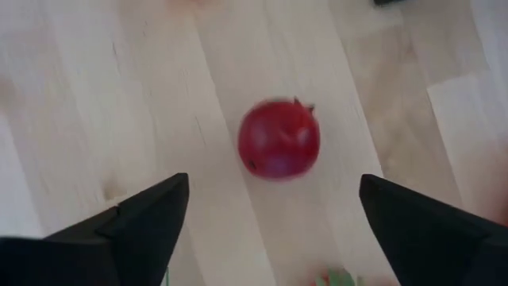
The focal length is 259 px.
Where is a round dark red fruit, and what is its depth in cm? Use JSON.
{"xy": [279, 138], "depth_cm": 13.7}
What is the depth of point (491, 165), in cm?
18.0
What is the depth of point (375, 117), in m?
0.18
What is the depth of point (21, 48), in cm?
17.5
